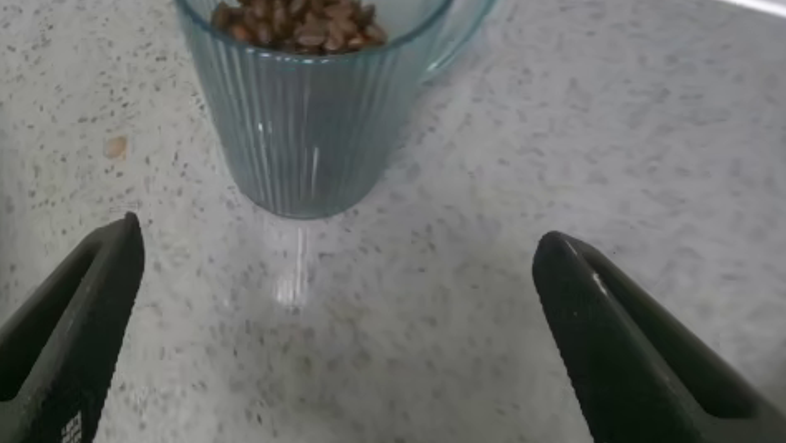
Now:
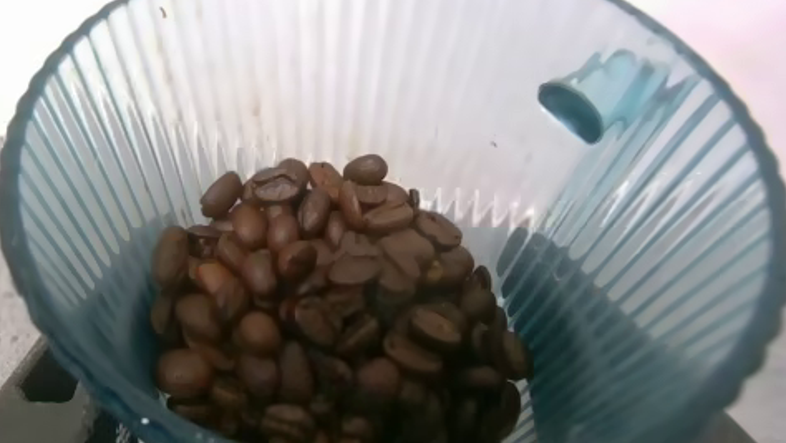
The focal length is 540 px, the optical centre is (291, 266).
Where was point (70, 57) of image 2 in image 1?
out of view
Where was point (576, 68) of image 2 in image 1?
out of view
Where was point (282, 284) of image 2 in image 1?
moved
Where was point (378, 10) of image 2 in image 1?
out of view
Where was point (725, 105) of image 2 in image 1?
out of view
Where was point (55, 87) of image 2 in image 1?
out of view
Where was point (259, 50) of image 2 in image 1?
out of view
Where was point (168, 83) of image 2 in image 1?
out of view
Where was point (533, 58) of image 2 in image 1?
out of view
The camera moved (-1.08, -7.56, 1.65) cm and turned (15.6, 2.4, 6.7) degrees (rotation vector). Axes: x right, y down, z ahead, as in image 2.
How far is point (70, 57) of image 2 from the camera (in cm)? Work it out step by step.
In image 1: out of view, so can't triangulate
Depth by eye ≈ 9.4 cm
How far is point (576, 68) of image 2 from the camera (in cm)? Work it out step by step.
In image 1: out of view, so can't triangulate
Depth by eye ≈ 10.9 cm
